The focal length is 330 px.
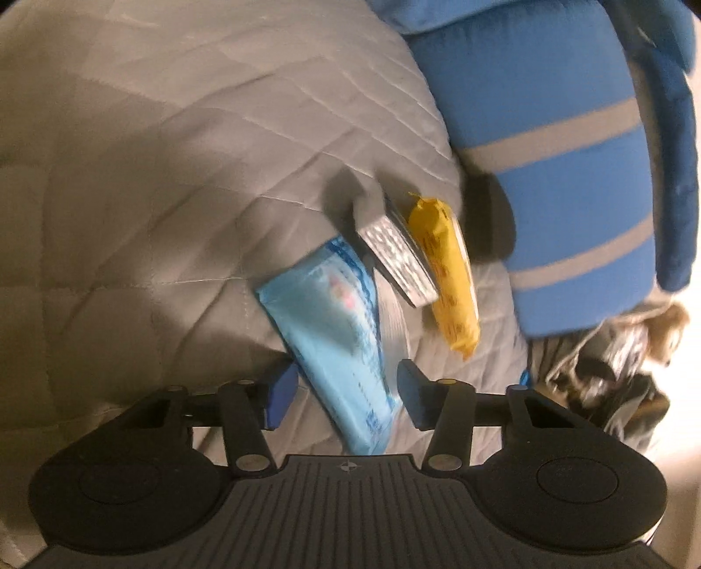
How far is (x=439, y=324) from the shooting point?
269 mm

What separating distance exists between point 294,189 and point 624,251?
0.557m

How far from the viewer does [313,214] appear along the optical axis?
0.184 meters

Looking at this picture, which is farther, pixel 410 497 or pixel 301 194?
pixel 301 194

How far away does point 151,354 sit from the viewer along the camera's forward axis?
0.104m

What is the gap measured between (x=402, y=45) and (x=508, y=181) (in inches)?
9.18

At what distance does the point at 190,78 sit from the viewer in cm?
12.0

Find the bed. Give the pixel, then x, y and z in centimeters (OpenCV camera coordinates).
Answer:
(131, 175), at (-8.5, -4.5, 10.1)

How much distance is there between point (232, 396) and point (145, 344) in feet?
0.139

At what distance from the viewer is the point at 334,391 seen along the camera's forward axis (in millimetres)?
162

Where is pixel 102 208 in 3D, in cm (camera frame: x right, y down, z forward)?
(-9.0, -3.0, 9.1)

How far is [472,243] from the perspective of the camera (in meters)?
0.381

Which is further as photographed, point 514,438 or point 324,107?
point 324,107

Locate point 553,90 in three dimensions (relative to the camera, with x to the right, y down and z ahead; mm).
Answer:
(267, -260, 297)

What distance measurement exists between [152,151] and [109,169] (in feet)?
0.070

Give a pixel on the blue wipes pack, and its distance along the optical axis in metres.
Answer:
(333,333), 0.162 metres

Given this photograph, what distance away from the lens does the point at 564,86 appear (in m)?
0.289

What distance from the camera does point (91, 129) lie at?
8.5cm

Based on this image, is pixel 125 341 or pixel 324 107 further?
pixel 324 107
